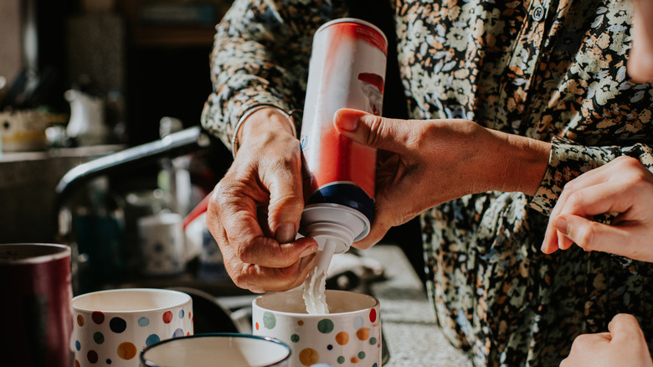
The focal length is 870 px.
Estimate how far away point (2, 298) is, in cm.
52.0
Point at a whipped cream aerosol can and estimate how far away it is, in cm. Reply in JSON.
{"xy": [336, 152], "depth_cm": 64.4}
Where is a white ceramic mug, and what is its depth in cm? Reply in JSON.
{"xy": [162, 244], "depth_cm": 129.9}
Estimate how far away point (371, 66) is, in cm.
67.2
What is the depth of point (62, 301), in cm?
54.4
